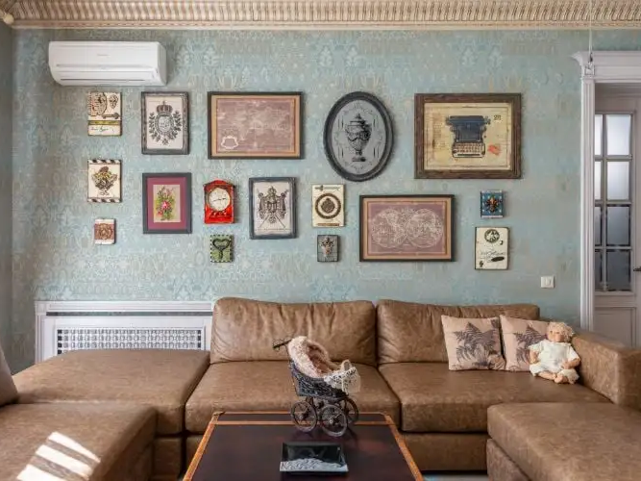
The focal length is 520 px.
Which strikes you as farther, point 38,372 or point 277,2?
point 277,2

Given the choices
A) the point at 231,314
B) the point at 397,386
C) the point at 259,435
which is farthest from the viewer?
the point at 231,314

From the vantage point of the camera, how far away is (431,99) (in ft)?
12.2

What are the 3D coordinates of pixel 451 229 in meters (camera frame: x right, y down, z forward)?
(0.93, -0.08, 3.73)

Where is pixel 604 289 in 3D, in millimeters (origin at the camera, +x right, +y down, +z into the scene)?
(2288, 392, 4230)

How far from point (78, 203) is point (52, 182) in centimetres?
24

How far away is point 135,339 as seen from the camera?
145 inches

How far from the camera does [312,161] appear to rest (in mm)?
3715

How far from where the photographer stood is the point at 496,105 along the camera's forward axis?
147 inches

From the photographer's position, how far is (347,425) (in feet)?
7.00

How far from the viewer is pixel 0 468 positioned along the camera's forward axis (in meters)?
1.72

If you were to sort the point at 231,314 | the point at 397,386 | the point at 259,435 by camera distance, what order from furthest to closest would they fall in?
the point at 231,314
the point at 397,386
the point at 259,435

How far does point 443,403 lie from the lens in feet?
8.77

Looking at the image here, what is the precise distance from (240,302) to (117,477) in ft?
4.96

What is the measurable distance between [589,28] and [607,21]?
0.13m

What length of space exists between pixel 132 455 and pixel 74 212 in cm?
208

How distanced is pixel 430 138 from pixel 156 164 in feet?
6.48

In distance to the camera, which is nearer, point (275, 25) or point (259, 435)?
point (259, 435)

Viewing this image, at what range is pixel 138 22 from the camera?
3655mm

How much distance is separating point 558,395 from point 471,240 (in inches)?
52.0

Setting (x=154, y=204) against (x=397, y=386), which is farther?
(x=154, y=204)

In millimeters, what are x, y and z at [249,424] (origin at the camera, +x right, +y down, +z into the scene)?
(-305, 787, 2207)

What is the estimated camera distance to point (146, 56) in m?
3.49
